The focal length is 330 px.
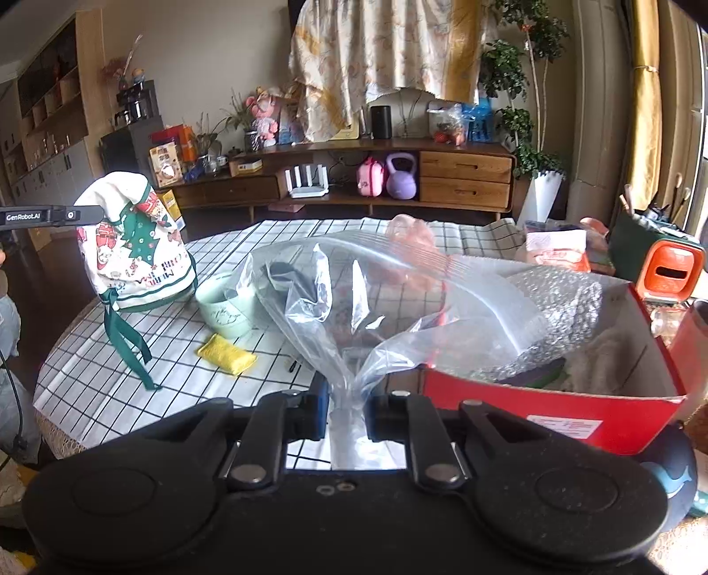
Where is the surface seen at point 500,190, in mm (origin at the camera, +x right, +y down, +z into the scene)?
(820, -600, 1571)

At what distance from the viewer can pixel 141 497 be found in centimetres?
4.3

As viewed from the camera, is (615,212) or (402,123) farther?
(402,123)

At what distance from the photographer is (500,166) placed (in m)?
1.495

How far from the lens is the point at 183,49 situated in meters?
1.692

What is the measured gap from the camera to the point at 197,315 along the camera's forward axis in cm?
52.7

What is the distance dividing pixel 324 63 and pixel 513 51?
1.073 metres

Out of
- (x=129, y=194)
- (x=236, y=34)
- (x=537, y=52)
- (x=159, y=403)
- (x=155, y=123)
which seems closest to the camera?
(x=129, y=194)

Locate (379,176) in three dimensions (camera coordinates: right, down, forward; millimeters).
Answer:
(177, -702, 1757)

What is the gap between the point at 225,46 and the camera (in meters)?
1.659

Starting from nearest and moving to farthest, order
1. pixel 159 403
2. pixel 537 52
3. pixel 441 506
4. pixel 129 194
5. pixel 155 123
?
pixel 441 506 → pixel 129 194 → pixel 159 403 → pixel 537 52 → pixel 155 123

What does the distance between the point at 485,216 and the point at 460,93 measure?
2.418 feet

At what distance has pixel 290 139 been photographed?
6.408 feet

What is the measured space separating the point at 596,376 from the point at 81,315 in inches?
36.54

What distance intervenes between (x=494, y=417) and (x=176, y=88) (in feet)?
9.311

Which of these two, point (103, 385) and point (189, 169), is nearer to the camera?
point (103, 385)

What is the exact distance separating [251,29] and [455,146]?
1562 mm

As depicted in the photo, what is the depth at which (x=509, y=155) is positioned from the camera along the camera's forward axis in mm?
1450

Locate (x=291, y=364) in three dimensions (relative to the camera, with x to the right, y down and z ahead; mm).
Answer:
(-73, 81, 417)

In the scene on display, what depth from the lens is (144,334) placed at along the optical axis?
49.6 cm

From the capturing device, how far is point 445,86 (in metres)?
1.511

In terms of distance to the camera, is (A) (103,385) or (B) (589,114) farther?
(B) (589,114)

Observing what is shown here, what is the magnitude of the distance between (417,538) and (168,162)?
2621mm
